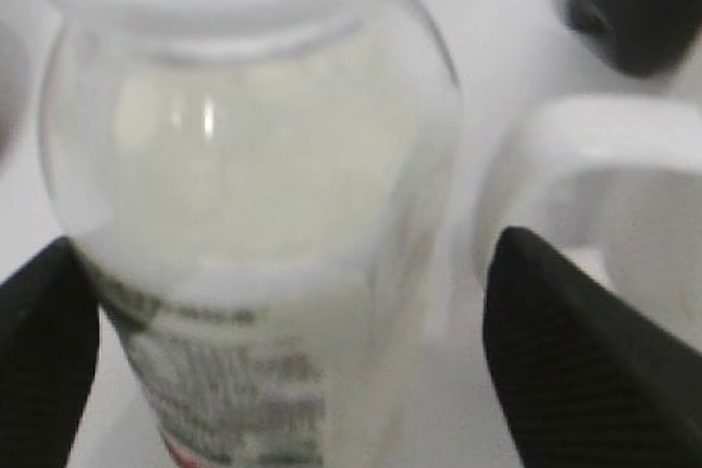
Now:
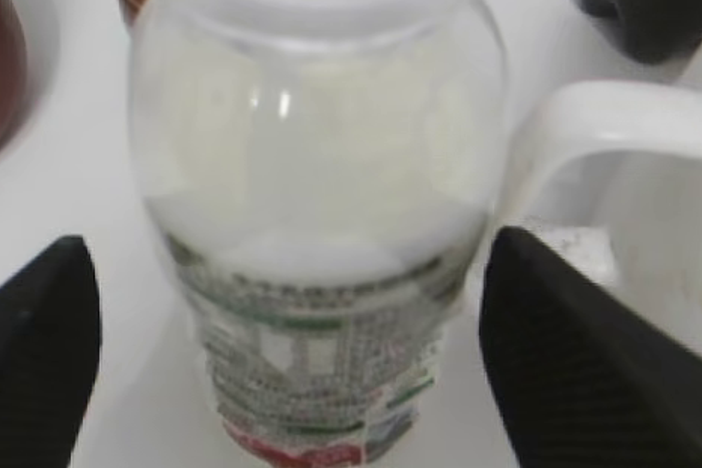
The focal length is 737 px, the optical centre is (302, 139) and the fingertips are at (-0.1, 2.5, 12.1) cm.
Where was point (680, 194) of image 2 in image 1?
[675, 212]
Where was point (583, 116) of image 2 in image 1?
[567, 132]
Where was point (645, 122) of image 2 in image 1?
[634, 134]
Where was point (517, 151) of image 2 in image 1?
[499, 171]
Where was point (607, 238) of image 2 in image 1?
[602, 259]
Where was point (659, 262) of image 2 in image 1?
[657, 283]
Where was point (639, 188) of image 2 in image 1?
[632, 207]
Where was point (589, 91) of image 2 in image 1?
[572, 106]
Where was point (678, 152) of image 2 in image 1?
[670, 167]
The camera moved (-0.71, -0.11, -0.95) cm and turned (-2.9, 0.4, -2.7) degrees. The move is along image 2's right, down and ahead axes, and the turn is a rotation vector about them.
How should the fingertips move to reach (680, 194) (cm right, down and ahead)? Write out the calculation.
Same point in image 1: (675, 212)
Lens distortion: small, but the shift is too small to rely on once the turn is undone
Estimated depth ≈ 14.0 cm
Right of the camera = (x − centre x) × depth / focal length = (680 − 302) × 14.0 / 737 = 7.2 cm
Down from the camera = (y − centre y) × depth / focal length = (194 − 139) × 14.0 / 737 = 1.0 cm
From the fingertips = (right, down, depth) − fingertips = (7.2, 1.0, 14.0) − (-0.1, 2.5, 12.1) = (7.3, -1.5, 1.9) cm
Between the fingers? no
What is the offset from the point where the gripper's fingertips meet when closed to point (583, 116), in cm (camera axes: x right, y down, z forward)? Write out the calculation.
Same point in image 1: (567, 132)
Lens distortion: small
Corrected for the turn = (567, 132) rotated by (2.9, -0.4, 2.7) degrees = (562, 107)
Shift in x = 562 − 583 = -21 px
Pixels from centre = 562 − 302 = 260 px
Depth = (focal length × move right − pixels from centre × move ahead) / shift = (737 × (-0.71) − 260 × (-0.95)) / (-21) = (-523.27 − (-247)) / (-21) = -276.27 / (-21) = 13.2 cm
Right of the camera = (x − centre x) × depth / focal length = (583 − 302) × 13.2 / 737 = 5.0 cm
Down from the camera = (y − centre y) × depth / focal length = (116 − 139) × 13.2 / 737 = -0.4 cm
From the fingertips = (right, down, depth) − fingertips = (5.0, -0.4, 13.2) − (-0.1, 2.5, 12.1) = (5.1, -2.9, 1.1) cm
Between the fingers? no
